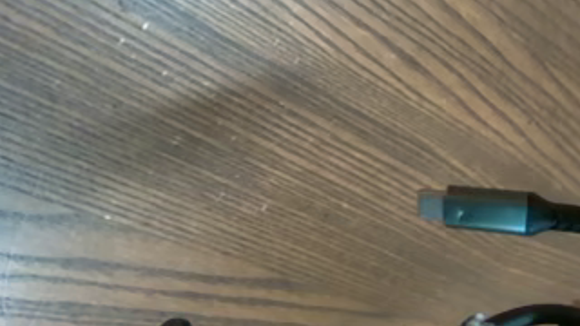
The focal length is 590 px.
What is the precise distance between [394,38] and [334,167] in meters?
0.07

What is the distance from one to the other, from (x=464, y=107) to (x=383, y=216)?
0.07 meters

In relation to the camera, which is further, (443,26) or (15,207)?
(443,26)

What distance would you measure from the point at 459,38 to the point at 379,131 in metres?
0.06

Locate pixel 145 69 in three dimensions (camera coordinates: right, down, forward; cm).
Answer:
(-5.5, -3.6, 23.0)

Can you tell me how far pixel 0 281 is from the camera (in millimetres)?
241

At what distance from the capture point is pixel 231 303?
0.29m

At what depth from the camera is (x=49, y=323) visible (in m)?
0.26

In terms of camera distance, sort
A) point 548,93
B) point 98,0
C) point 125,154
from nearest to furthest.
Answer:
point 98,0 → point 125,154 → point 548,93

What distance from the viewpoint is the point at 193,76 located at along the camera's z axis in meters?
0.24

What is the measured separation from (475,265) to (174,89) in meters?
0.21

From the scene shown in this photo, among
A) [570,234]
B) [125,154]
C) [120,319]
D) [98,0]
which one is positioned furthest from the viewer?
[570,234]

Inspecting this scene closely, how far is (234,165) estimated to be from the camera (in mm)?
261

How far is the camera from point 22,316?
0.25m

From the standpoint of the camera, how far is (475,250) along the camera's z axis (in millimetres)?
341

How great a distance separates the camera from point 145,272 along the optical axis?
0.26 meters

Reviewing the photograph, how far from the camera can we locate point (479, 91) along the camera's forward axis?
298 millimetres

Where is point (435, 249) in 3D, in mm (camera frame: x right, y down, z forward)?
(82, 48, 327)

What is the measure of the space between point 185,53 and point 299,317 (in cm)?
15.1

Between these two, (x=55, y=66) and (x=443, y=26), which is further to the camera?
(x=443, y=26)

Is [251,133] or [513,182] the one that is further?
[513,182]

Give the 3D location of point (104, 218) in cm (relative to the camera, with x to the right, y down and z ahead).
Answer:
(-7.5, 2.2, 24.7)

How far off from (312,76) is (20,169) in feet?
0.40
